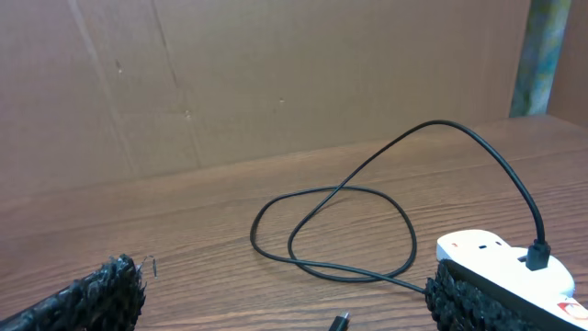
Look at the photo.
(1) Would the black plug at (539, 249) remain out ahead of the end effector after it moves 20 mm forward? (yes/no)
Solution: yes
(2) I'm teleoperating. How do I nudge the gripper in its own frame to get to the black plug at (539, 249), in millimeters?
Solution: right by 125 mm, then down by 29 mm, then forward by 46 mm
